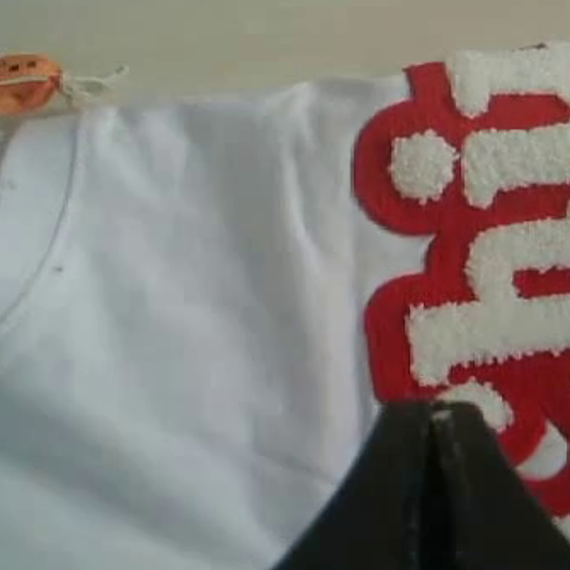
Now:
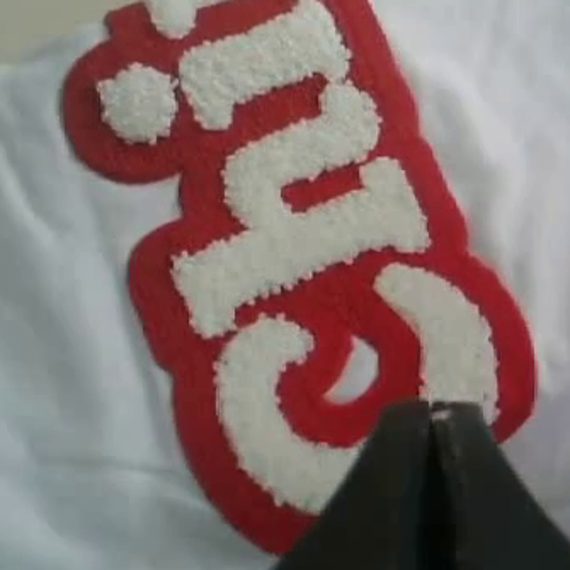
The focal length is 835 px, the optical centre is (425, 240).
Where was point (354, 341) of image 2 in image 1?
[548, 426]
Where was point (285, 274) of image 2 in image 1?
[499, 349]
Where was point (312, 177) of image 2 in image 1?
[542, 271]
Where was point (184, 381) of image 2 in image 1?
hidden
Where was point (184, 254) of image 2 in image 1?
[420, 306]
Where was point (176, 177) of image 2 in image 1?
[430, 237]
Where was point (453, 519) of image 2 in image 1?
on the gripper
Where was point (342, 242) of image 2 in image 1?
[554, 335]
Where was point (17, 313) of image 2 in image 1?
[276, 315]
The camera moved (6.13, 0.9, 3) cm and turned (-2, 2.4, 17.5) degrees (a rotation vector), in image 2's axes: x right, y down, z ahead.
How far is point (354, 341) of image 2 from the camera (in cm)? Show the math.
Match in image 1: (548, 426)
Lens distortion: small
Corrected for the turn = (548, 426) rotated by (2, -2.4, -17.5) degrees = (557, 355)
Shift in x = 557 − 354 = 203 px
Pixels from centre = 557 − 425 = 132 px
Depth = (focal length × move right − pixels from centre × move ahead) ÷ shift = (835 × 6.13 − 132 × 3) ÷ 203 = (5118.55 − 396) ÷ 203 = 4722.55 ÷ 203 = 23.3 cm
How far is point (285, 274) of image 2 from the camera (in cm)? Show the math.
Match in image 1: (499, 349)
Lens distortion: small
Corrected for the turn = (499, 349) rotated by (2, -2.4, -17.5) degrees = (489, 298)
Shift in x = 489 − 285 = 204 px
Pixels from centre = 489 − 425 = 64 px
Depth = (focal length × move right − pixels from centre × move ahead) ÷ shift = (835 × 6.13 − 64 × 3) ÷ 204 = (5118.55 − 192) ÷ 204 = 4926.55 ÷ 204 = 24.1 cm
